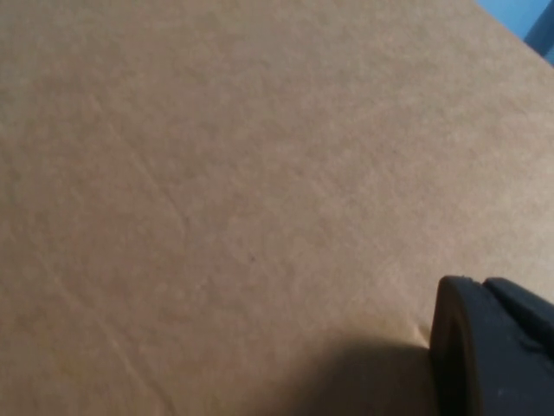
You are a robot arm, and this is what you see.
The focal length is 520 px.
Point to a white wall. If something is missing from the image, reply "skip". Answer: skip
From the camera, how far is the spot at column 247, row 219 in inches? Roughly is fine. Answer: About 8 in
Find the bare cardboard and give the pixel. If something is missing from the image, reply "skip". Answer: column 217, row 191
